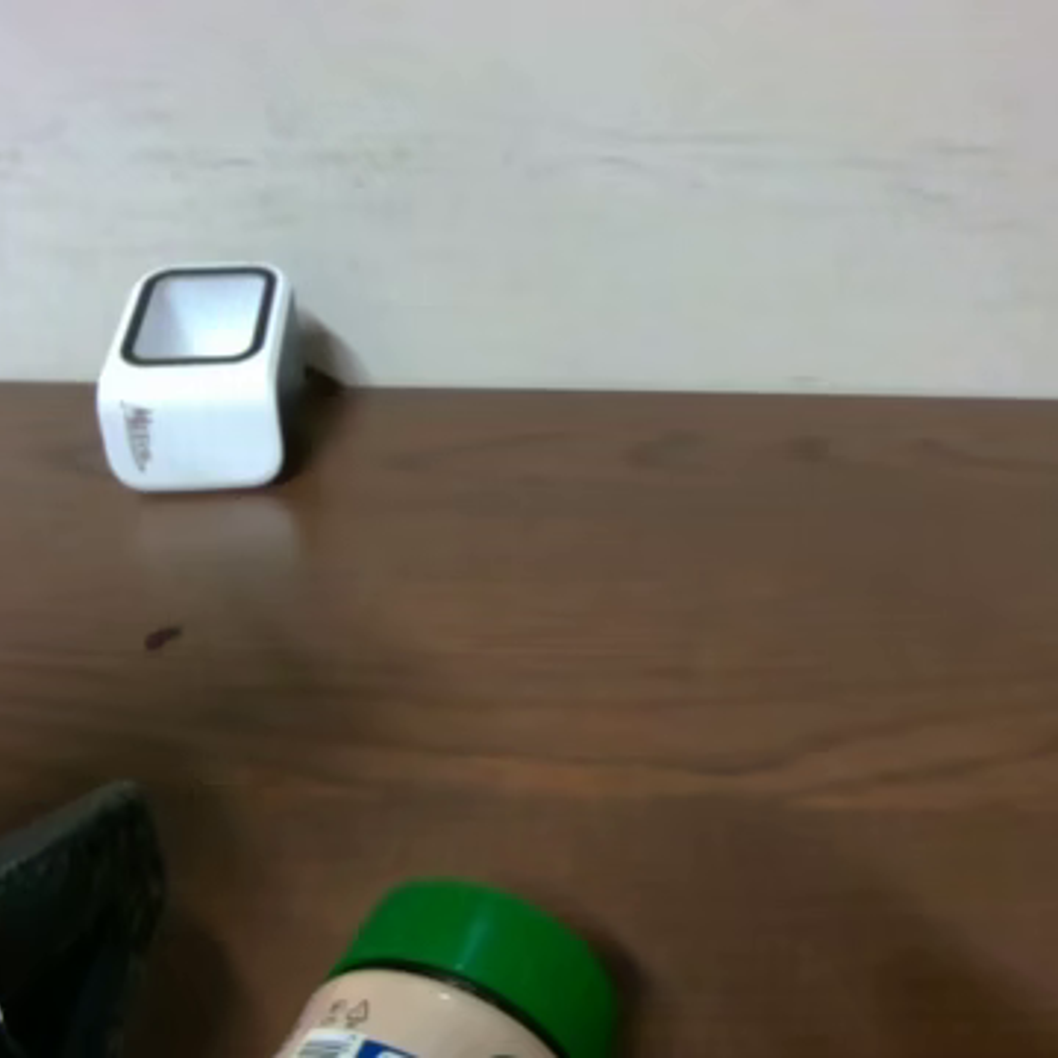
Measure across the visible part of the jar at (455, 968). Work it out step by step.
Actual span ≈ 6.0 cm
Endpoints: (333, 968), (603, 968)
Span in pixels = 603 - 333 = 270 px
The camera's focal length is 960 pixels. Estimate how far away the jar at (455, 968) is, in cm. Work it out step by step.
Depth = focal length × actual span / span in pixels = 960 × 6.0 / 270 = 21.3 cm
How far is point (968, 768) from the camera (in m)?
0.336
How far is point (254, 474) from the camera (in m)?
0.499
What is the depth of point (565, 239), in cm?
57.1
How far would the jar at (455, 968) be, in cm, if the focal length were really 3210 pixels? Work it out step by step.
Depth = focal length × actual span / span in pixels = 3210 × 6.0 / 270 = 71.3 cm
